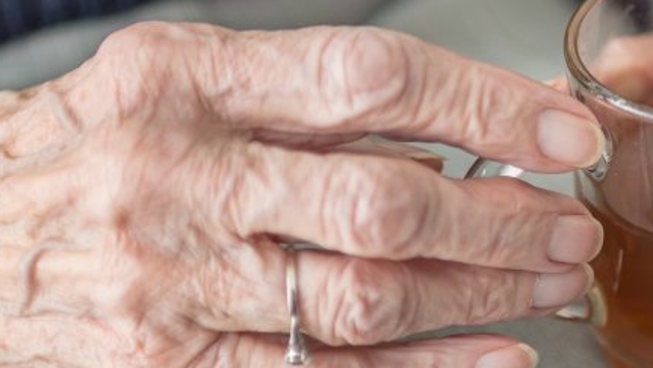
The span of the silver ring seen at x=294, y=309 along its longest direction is 1 inch.
